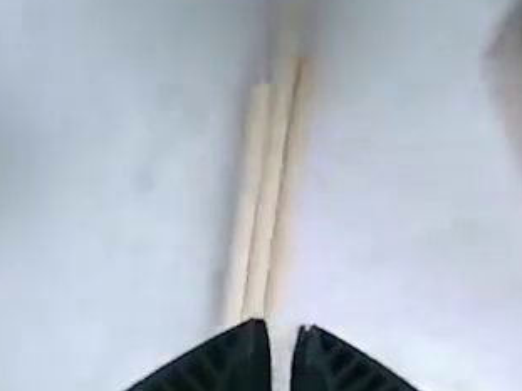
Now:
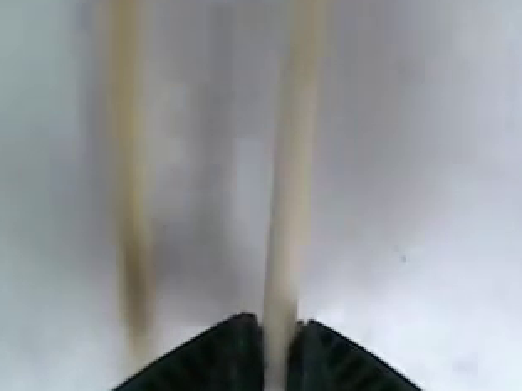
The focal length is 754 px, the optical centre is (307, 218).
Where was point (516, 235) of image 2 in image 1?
[498, 295]
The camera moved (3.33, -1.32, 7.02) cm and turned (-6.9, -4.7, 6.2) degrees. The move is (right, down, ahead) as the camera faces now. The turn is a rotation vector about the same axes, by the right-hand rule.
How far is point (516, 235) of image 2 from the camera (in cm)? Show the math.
In image 1: (498, 295)
Lens distortion: small
Corrected for the turn = (498, 295) rotated by (6.9, 4.7, -6.2) degrees = (567, 180)
Parallax in y = 180 - 235 = -55 px
Pixels from centre = 180 - 218 = -38 px
Depth = (focal length × move down - pixels from centre × move ahead) / parallax = (754 × (-1.32) - (-38) × 7.02) / (-55) = (-995.28 - (-266.76)) / (-55) = -728.52 / (-55) = 13.2 cm
